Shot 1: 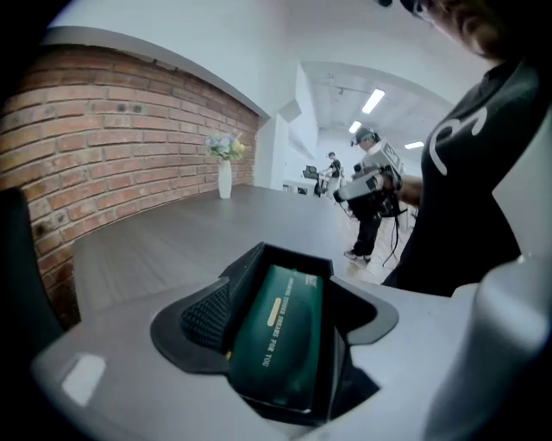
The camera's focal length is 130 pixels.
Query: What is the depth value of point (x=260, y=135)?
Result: The camera is 1151 mm from point (x=260, y=135).
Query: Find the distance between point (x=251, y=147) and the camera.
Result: Roughly 1129 mm from the viewpoint.
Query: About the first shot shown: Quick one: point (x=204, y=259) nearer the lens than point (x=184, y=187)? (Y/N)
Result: Y
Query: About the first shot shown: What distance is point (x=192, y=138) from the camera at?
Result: Around 556 mm.
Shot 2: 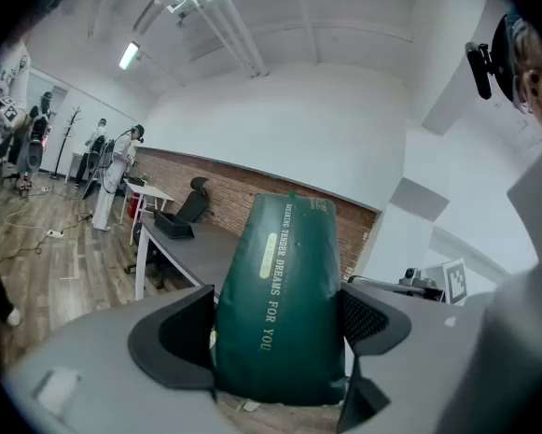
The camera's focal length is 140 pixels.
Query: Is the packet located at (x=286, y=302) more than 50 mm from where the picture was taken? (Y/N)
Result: Y
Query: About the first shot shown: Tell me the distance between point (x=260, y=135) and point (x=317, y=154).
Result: My estimate is 4443 mm.
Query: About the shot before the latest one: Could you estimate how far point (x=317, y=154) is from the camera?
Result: About 4824 mm from the camera.
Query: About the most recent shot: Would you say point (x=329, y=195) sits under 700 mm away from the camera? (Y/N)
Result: N
